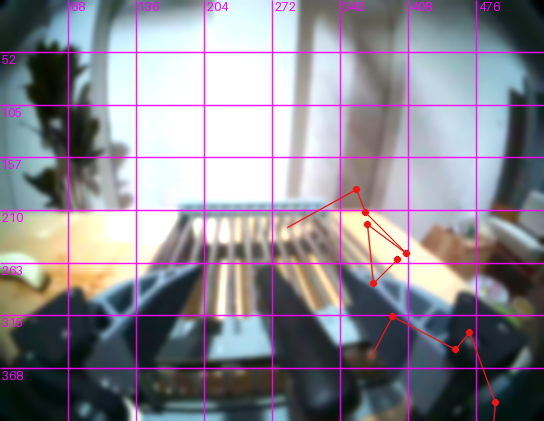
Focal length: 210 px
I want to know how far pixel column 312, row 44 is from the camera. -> 4.2 feet
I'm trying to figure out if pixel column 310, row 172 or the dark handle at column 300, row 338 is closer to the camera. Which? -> the dark handle at column 300, row 338
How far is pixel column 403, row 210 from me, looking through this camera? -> 5.3 feet
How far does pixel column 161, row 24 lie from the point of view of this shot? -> 3.7 feet
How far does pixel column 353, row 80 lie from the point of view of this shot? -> 4.6 feet
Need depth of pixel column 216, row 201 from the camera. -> 1.0 feet
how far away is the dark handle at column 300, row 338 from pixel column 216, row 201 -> 0.8 feet
